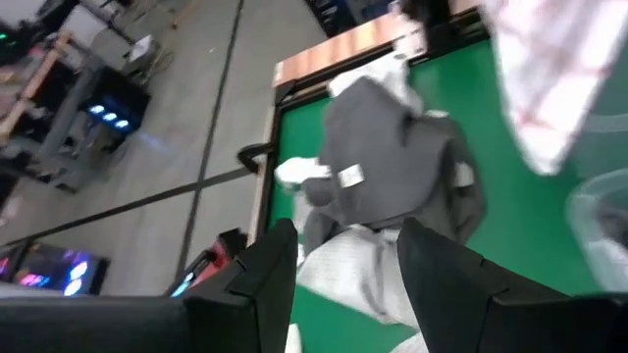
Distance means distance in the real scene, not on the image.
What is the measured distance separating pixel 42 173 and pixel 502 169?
159.21 inches

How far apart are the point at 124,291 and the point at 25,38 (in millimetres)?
2616

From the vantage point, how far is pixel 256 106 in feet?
7.67

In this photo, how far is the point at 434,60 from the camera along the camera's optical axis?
0.58 metres

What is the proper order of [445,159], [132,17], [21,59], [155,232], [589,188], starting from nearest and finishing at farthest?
[589,188], [445,159], [155,232], [21,59], [132,17]

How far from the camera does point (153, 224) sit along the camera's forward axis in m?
2.33

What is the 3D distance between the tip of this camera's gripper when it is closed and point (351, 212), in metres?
0.33

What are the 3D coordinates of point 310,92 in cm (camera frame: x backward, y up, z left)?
(-70.7, 19.3, 1.4)

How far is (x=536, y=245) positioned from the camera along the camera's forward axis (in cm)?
37.6

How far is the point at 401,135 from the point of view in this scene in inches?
14.94

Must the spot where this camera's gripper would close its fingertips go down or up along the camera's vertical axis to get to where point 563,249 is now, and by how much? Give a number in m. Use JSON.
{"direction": "down", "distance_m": 0.061}

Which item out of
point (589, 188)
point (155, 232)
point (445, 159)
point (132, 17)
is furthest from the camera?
point (132, 17)

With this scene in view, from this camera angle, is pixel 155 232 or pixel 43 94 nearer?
pixel 155 232

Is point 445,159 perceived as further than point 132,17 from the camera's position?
No

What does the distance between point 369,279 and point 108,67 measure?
3.70m

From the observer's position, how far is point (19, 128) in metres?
2.69

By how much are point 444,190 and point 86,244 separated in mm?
3195

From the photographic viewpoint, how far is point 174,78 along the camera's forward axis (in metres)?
3.35

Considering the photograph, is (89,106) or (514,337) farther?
(89,106)

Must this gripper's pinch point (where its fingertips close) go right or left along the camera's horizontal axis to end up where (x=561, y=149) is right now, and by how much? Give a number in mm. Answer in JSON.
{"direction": "right", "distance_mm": 146}

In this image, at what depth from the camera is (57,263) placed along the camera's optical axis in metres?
2.21

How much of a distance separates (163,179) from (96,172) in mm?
1245

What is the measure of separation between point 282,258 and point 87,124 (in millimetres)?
3988

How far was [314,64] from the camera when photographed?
0.76 meters

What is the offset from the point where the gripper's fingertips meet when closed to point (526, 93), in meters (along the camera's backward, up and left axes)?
(-0.115, 0.080, -0.139)

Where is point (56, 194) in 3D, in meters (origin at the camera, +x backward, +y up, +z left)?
(-3.535, -0.170, 2.933)

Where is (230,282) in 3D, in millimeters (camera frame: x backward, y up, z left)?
(-63, -21, 17)
